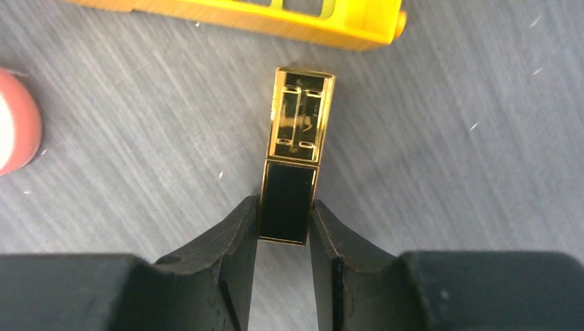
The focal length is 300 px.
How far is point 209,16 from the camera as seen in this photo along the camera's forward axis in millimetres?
111

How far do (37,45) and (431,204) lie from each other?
0.658 ft

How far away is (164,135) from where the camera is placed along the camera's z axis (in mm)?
143

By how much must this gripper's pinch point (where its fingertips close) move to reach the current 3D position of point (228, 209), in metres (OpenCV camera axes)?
(-0.027, 0.002, 0.003)

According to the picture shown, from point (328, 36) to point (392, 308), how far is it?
0.099 metres

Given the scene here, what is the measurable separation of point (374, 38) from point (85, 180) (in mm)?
150

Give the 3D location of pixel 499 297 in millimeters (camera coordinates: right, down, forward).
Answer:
(22, 14, 31)

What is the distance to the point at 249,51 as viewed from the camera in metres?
0.133

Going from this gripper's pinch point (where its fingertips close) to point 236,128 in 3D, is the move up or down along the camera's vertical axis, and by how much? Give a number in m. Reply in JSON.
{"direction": "up", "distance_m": 0.037}

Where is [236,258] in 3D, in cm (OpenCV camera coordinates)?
(-1.4, 2.5, 8.2)

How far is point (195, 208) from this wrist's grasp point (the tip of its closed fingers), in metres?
0.045

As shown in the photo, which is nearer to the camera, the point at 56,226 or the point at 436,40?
the point at 436,40

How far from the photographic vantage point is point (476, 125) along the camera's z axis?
140 millimetres

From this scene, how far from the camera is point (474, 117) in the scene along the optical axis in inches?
5.47

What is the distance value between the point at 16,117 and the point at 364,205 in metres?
0.164

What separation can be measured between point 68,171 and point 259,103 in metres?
0.103

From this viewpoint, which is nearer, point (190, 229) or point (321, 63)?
point (321, 63)

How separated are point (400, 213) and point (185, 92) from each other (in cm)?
12.0

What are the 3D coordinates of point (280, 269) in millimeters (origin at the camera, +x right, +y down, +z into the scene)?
(-4, 54, 160)

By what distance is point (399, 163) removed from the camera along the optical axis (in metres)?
0.145

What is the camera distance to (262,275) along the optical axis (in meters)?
0.161

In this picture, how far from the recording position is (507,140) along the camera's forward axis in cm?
14.1

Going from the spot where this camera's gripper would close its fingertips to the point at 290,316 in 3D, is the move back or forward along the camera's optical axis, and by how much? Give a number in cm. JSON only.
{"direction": "forward", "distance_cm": 1.9}

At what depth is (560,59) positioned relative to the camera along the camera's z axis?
13.2 centimetres
